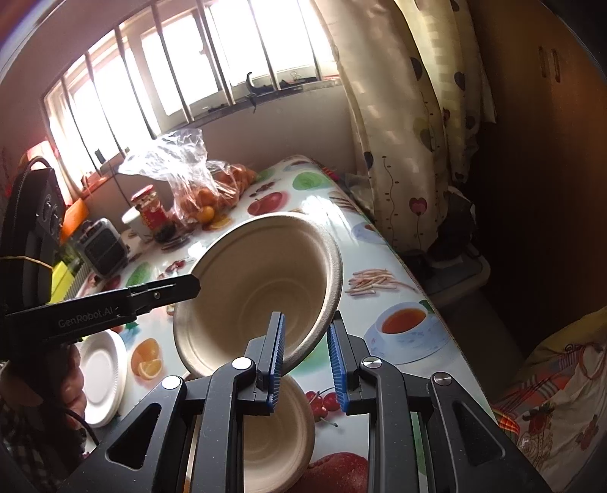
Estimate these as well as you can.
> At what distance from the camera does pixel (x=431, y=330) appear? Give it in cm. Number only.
20.6
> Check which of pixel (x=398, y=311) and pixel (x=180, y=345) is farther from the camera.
pixel (x=398, y=311)
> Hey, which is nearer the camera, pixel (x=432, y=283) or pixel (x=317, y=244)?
pixel (x=317, y=244)
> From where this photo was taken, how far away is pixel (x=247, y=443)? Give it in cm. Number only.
16.5
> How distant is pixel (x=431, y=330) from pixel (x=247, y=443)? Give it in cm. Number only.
21.3
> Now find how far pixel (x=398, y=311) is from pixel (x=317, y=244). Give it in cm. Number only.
13.9
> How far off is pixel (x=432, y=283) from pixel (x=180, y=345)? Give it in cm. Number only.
66.5
